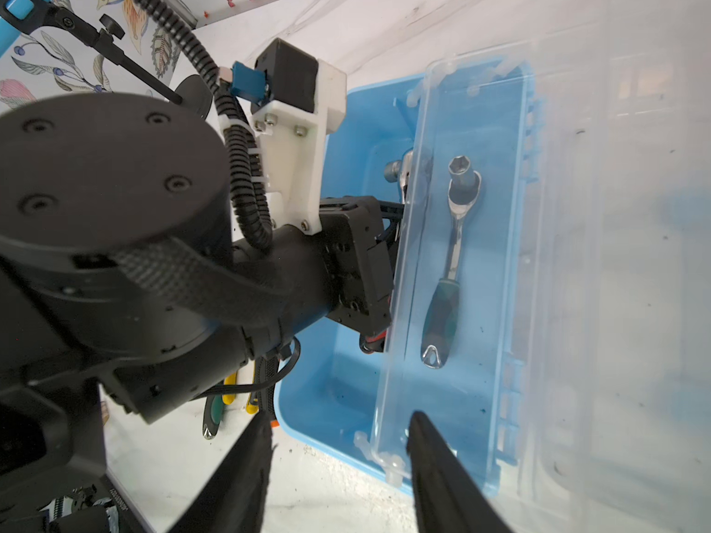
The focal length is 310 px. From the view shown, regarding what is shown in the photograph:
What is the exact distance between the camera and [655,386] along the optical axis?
20.3 centimetres

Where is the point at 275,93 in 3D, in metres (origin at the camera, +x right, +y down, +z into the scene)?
(-0.041, -0.082, 0.151)

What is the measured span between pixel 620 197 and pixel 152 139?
0.923 ft

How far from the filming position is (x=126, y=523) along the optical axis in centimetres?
38.2

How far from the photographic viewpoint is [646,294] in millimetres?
212

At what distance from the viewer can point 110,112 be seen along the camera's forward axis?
3.04 inches

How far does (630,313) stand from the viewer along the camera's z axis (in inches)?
8.43

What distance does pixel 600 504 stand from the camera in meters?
0.204

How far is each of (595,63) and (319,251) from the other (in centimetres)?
26.5

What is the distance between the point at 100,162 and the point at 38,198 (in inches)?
0.58

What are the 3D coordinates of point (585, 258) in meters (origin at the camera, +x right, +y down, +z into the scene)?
(0.161, -0.006, 0.230)

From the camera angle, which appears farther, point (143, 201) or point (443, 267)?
point (443, 267)

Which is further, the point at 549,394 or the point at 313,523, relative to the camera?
the point at 313,523

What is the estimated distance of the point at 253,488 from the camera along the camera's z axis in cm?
7.8

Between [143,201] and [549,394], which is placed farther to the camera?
[549,394]

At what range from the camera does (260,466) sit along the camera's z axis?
8.2 cm

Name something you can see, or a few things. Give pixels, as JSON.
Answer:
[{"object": "raised clear lid", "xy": [480, 329]}]

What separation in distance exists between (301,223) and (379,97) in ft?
0.526
